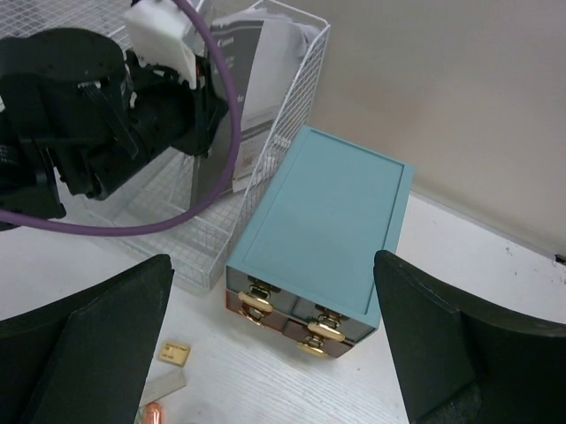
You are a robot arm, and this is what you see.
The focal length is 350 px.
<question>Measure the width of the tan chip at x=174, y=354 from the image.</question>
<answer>~3.4cm</answer>
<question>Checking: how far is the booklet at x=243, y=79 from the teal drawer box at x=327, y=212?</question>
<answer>~17.7cm</answer>
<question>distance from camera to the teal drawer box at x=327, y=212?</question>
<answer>~40.3cm</answer>
